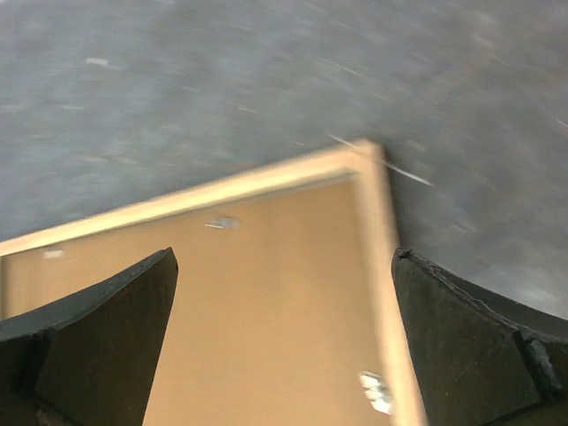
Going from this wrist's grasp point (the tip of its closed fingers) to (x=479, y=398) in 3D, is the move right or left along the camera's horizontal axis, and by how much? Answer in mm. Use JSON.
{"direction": "right", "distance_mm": 43}

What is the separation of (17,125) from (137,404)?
46.2 cm

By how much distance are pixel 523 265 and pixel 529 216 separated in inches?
1.03

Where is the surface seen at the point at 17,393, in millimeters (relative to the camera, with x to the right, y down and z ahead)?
(-44, 30, 63)

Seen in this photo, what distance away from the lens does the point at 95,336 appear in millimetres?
87

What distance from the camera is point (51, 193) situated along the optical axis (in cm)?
40.7

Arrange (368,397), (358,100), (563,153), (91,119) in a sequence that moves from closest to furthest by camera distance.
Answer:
(563,153)
(368,397)
(358,100)
(91,119)

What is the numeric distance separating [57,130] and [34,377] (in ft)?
1.360

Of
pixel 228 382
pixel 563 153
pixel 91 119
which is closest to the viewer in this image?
pixel 563 153

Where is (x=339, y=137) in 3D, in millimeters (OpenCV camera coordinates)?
(37, -51, 256)

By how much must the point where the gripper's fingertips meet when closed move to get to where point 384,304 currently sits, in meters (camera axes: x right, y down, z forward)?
(0.061, 0.038, 0.079)

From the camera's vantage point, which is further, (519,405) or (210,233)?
(210,233)

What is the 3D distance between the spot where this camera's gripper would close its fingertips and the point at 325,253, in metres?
0.108

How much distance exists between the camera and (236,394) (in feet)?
0.912

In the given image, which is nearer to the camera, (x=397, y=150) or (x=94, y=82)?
(x=397, y=150)

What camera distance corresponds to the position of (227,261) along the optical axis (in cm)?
29.0

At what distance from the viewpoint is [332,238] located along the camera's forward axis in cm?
25.1

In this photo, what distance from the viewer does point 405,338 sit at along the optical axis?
21.9 centimetres

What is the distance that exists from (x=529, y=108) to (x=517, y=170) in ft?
0.113

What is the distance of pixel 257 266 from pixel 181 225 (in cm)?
7.9

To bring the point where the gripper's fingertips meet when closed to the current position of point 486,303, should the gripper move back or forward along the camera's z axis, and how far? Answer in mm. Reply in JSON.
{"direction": "back", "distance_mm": 60}

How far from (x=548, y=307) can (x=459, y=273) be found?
44mm

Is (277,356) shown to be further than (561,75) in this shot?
Yes

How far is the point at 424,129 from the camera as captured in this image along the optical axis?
0.757 feet

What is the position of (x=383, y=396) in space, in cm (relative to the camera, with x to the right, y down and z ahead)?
(6.0, 11.0, 22.7)

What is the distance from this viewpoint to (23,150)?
439 millimetres

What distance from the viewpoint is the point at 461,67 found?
22.4 cm
